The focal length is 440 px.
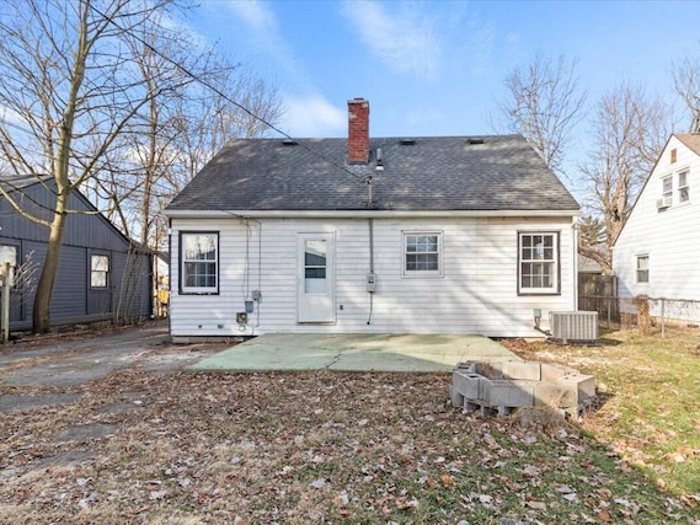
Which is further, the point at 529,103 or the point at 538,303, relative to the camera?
the point at 529,103

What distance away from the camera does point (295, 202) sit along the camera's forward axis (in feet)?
34.8

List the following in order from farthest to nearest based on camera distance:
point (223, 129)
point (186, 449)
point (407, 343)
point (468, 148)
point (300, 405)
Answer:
point (223, 129) → point (468, 148) → point (407, 343) → point (300, 405) → point (186, 449)

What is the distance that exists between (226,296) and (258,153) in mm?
4990

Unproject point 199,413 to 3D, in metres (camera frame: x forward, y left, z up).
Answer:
(4.90, 1.71, -1.72)

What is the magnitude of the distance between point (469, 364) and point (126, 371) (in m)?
5.52

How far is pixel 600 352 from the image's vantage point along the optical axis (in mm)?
8865

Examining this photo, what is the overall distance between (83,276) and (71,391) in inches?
454

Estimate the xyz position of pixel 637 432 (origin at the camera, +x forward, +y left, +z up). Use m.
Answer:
(4.35, -2.79, -1.65)

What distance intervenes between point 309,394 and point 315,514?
2810mm

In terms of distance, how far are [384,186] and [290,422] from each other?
25.5ft

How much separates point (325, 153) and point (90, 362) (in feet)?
27.1

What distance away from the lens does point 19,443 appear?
406 cm

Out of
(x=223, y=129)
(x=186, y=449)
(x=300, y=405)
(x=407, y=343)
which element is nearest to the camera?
(x=186, y=449)

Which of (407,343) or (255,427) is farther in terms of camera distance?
(407,343)

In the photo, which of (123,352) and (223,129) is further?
(223,129)

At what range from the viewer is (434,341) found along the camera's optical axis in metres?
9.38

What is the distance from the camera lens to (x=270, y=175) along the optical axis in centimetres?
1187

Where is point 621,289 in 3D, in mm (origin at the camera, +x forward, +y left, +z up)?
(16944, -10281, -1025)

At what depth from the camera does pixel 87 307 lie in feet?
52.3

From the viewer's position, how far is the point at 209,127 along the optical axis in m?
22.6

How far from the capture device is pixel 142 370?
7295mm

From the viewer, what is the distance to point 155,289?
68.2 ft
